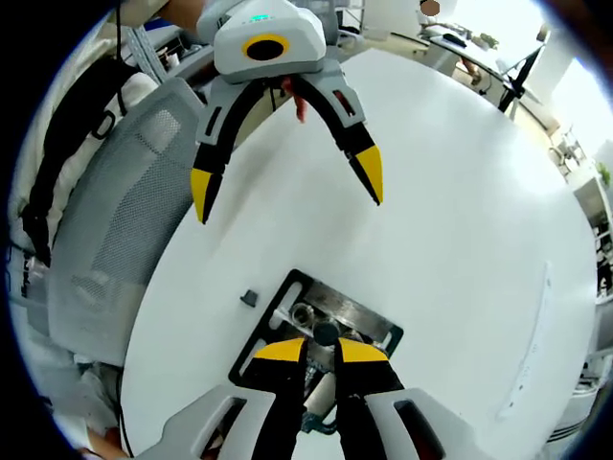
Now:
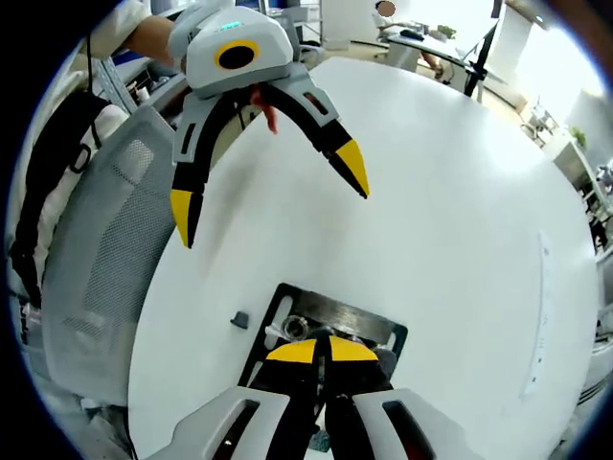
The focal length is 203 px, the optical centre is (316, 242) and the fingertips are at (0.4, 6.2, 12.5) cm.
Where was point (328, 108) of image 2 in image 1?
[355, 110]
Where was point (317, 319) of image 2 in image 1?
[323, 309]
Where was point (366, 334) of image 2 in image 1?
[365, 331]
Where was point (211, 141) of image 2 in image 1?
[236, 125]
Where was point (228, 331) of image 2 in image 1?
[236, 307]
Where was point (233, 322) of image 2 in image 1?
[243, 300]
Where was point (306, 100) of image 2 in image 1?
[335, 98]
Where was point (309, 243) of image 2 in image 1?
[323, 235]
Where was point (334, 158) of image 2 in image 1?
[354, 161]
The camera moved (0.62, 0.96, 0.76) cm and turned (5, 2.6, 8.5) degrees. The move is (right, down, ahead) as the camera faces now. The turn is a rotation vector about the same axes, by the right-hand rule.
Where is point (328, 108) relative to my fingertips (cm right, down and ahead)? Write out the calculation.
Same point in image 1: (355, 110)
Lens distortion: too large to triangulate
Estimated depth ≈ 13.9 cm
Right of the camera ≈ 1.0 cm
Down from the camera ≈ -10.9 cm
From the fingertips = (right, down, depth) − fingertips = (1.0, -10.9, 13.9) − (0.4, 6.2, 12.5) = (0.6, -17.1, 1.4) cm
Is that point where the fingertips would close? no
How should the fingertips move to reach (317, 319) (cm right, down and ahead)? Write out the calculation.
Same point in image 1: (323, 309)
Lens distortion: too large to triangulate
Estimated depth ≈ 14.7 cm
Right of the camera ≈ 0.1 cm
Down from the camera ≈ 5.8 cm
From the fingertips = (right, down, depth) − fingertips = (0.1, 5.8, 14.7) − (0.4, 6.2, 12.5) = (-0.3, -0.4, 2.2) cm
Is that point where the fingertips would close? no
